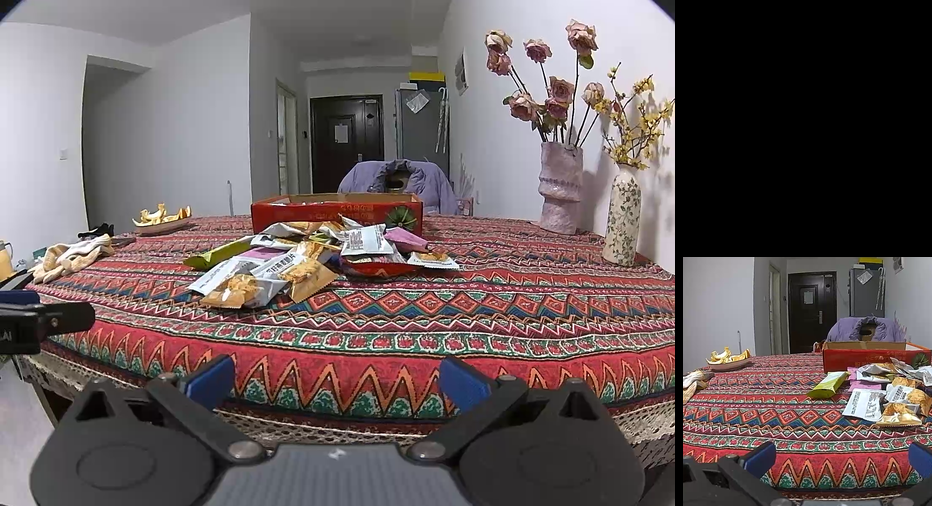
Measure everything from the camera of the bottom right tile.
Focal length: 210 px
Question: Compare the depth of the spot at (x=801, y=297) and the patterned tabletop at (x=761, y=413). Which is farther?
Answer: spot at (x=801, y=297)

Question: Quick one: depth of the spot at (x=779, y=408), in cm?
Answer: 37.0

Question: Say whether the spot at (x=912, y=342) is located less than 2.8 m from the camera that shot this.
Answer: yes

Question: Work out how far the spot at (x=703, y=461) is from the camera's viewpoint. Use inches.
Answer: 8.8

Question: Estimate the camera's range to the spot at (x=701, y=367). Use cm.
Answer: 319.7

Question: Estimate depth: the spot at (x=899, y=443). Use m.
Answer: 0.232

